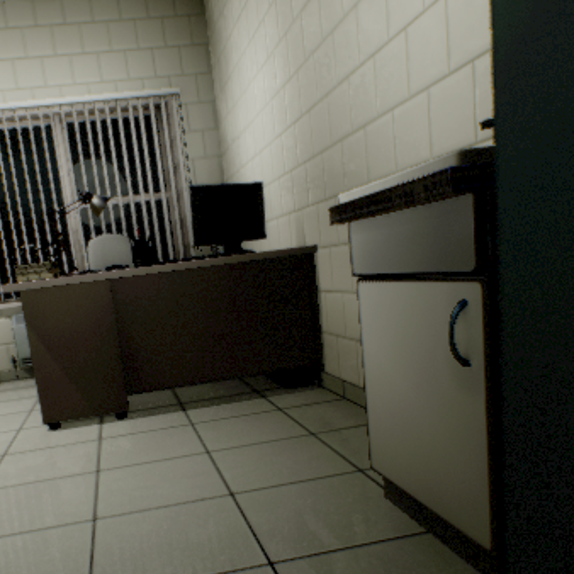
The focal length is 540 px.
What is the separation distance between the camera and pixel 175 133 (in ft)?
17.0

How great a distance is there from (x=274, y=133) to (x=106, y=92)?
211 cm

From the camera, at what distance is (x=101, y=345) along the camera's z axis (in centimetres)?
299

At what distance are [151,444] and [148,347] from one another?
73cm

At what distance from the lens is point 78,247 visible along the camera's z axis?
507 centimetres

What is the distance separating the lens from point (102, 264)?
433 cm

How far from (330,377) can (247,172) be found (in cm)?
206

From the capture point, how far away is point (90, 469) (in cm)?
224

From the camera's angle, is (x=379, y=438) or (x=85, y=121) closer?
(x=379, y=438)

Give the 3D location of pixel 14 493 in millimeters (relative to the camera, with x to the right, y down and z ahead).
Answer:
(-1134, 857, 2011)

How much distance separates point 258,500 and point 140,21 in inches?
186

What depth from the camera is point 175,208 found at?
5.14 m

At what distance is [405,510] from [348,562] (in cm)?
34

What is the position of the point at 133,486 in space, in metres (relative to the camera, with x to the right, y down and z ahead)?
(-0.62, 0.80, 2.01)

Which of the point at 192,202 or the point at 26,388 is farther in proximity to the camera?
the point at 26,388

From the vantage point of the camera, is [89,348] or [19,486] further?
[89,348]

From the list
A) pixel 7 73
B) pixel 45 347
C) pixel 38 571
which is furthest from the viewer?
pixel 7 73

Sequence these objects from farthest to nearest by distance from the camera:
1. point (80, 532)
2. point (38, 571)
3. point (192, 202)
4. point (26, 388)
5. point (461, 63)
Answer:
point (26, 388), point (192, 202), point (461, 63), point (80, 532), point (38, 571)

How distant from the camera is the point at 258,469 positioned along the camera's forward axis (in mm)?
2121

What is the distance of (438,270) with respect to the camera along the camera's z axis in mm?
1338

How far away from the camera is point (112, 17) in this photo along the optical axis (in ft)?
16.7

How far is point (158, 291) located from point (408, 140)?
5.12ft

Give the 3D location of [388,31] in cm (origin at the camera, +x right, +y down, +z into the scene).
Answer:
(36, -98, 241)
